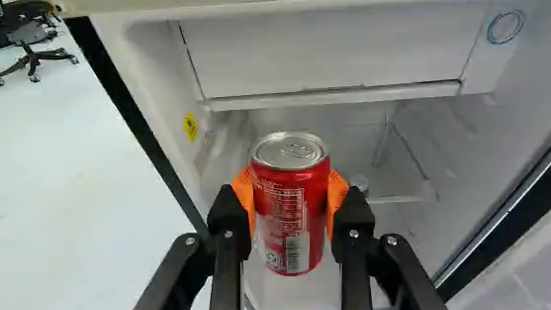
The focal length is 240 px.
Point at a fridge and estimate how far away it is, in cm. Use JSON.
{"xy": [440, 64], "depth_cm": 26.8}
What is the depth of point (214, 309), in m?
0.091
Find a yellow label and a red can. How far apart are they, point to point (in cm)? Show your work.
Yellow label: pixel (190, 127), depth ≈ 26.5 cm
Red can: pixel (296, 235), depth ≈ 17.6 cm
Gap across the image ≈ 14.5 cm
Depth gap = 26.5 − 17.6 = 8.9 cm
Total distance = √(gap across the image² + depth gap²) = √(14.5² + 8.9²) = 17.0 cm
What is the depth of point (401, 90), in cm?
29.5
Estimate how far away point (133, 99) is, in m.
0.200
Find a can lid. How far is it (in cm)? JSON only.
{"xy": [280, 151], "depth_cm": 17.6}
